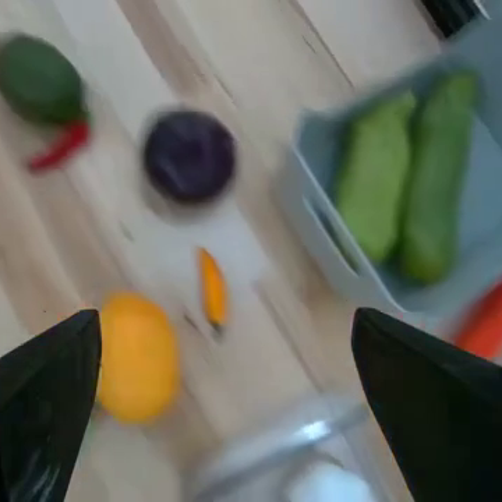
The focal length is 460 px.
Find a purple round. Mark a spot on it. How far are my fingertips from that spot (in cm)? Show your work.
Where the fingertips would meet: at (232, 330), depth ≈ 10.9 cm
Purple round: at (190, 154), depth ≈ 28.2 cm
Forward = object depth − fingertip depth = 28.2 − 10.9 = 17.3 cm
Right of the fingertips ≈ -0.9 cm
Down from the fingertips ≈ -8.0 cm
Distance = √(forward² + right² + down²) = √(17.3² + (-0.9)² + (-8.0)²) = 19.1 cm
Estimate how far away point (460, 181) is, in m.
0.31
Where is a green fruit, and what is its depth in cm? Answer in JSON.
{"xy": [36, 77], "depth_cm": 29.6}
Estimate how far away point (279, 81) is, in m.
0.35
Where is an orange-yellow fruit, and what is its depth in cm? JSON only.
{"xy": [138, 354], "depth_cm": 26.2}
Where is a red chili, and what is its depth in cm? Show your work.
Position in the image: (62, 140)
Edge pixels: (36, 172), (88, 123)
Size in pixels = √((88 − 36)² + (172 − 123)²) = 71 px
Actual size ≈ 5.2 cm
Depth = focal length × actual size / size in pixels = 460 × 5.2 / 71 = 33.7 cm
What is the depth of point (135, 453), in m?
0.30
